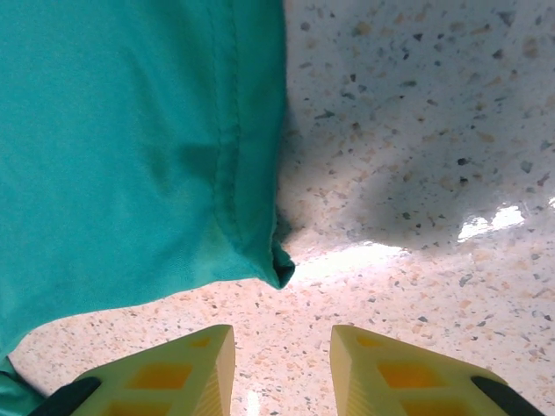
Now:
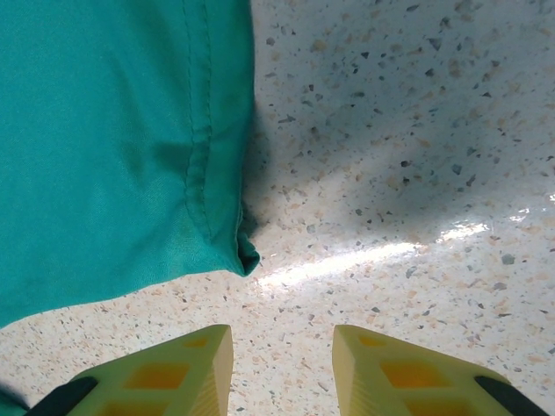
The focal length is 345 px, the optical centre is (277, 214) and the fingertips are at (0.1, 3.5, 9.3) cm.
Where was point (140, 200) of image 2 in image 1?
[166, 207]
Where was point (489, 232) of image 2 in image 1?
out of view
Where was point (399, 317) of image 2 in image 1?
[449, 327]
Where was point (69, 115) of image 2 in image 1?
[87, 117]
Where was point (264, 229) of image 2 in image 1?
[299, 234]
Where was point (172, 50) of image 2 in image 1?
[194, 42]
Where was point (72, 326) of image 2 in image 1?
[102, 328]
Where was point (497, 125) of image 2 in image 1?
out of view
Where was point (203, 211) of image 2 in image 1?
[233, 219]
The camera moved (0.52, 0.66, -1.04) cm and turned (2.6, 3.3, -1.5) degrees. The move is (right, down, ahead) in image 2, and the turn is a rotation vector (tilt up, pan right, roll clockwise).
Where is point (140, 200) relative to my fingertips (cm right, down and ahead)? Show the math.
In image 1: (166, 207)
Lens distortion: small
Without the rotation = (166, 207) rotated by (-2.6, -3.3, 1.5) degrees = (144, 219)
Parallax in y = 219 − 200 = 19 px
Pixels from centre = 219 − 214 = 5 px
Depth = (focal length × move down − pixels from centre × move ahead) ÷ parallax = (345 × 0.66 − 5 × (-1.04)) ÷ 19 = (227.7 − (-5.2)) ÷ 19 = 232.9 ÷ 19 = 12.3 cm
Right of the camera = (x − centre x) × depth ÷ focal length = (140 − 277) × 12.3 ÷ 345 = -4.9 cm
Down from the camera = (y − centre y) × depth ÷ focal length = (200 − 214) × 12.3 ÷ 345 = -0.5 cm
From the fingertips = (right, down, depth) − fingertips = (-4.9, -0.5, 12.3) − (0.1, 3.5, 9.3) = (-5.0, -4.0, 3.0) cm
If I closed now, would that point be between the fingertips? no
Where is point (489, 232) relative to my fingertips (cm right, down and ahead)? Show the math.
In image 1: out of view, so can't triangulate
Estimated depth ≈ 10.3 cm
Right of the camera = (x − centre x) × depth ÷ focal length = (489 − 277) × 10.3 ÷ 345 = 6.3 cm
Down from the camera = (y − centre y) × depth ÷ focal length = (232 − 214) × 10.3 ÷ 345 = 0.5 cm
From the fingertips = (right, down, depth) − fingertips = (6.3, 0.5, 10.3) − (0.1, 3.5, 9.3) = (6.2, -3.0, 1.0) cm
If I closed now, would that point be between the fingertips? no
